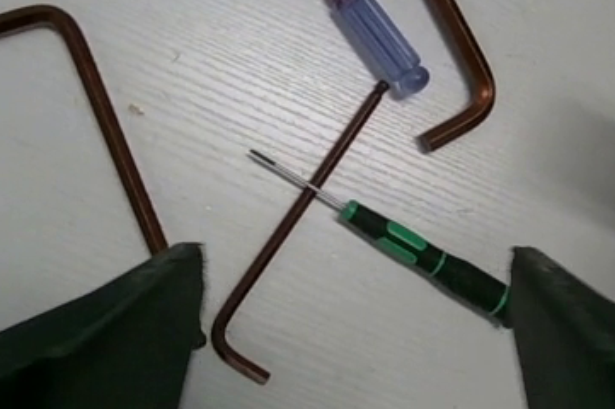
Estimate how much forward motion is left before the fingertips draw even with the green-handled screwdriver located at (x=416, y=251).
a) 5.6 centimeters
b) 8.8 centimeters
c) 3.6 centimeters
d) 13.7 centimeters

b

Determine whether the gripper is lined up with the blue-handled screwdriver located at (x=365, y=33) to a tolerance of 3 centimeters.
a) No
b) Yes

a

What's the left-right separation from the fingertips to the hex keys located at (x=285, y=230)?
a) left by 3.6 centimeters
b) right by 3.6 centimeters

a

Based on this wrist cam shot, is the green-handled screwdriver located at (x=416, y=251) left of where the TCP is now?
a) No
b) Yes

a

